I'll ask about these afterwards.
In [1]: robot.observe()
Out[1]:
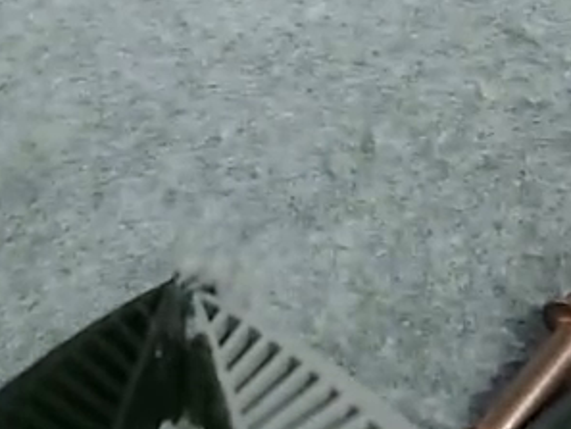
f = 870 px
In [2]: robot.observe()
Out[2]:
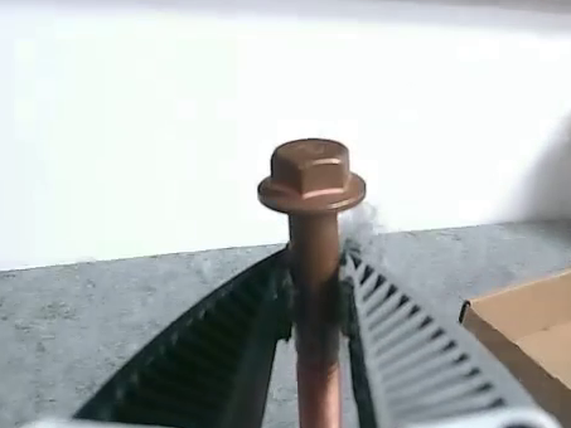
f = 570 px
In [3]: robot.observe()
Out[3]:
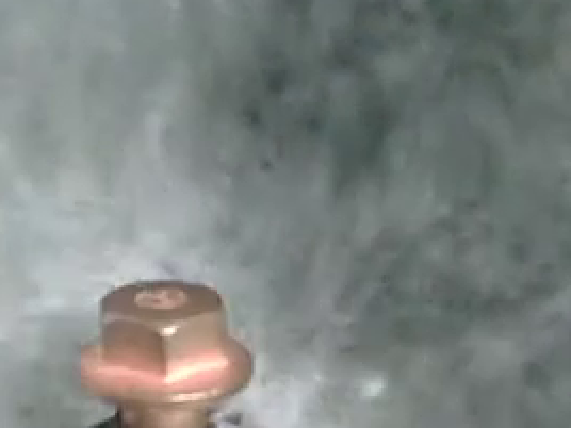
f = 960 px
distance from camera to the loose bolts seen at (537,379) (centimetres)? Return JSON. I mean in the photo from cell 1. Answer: {"answer_cm": 21.1}
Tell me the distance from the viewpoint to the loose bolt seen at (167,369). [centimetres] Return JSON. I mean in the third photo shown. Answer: {"answer_cm": 11.5}
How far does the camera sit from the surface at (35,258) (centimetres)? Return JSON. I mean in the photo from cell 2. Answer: {"answer_cm": 53.9}
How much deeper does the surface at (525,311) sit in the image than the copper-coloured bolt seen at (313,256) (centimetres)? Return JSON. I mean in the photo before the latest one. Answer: {"answer_cm": 35.4}
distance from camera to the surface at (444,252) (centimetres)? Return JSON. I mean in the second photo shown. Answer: {"answer_cm": 62.9}
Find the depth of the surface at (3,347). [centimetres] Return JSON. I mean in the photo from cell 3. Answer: {"answer_cm": 16.0}
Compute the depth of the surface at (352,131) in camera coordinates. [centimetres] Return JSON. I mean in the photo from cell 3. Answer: {"answer_cm": 14.9}
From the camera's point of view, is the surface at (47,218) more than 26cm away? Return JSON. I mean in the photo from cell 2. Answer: {"answer": true}
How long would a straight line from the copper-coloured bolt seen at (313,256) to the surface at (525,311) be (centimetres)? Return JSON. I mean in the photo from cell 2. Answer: {"answer_cm": 41.2}
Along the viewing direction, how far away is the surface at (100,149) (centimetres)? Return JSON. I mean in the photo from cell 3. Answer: {"answer_cm": 15.5}
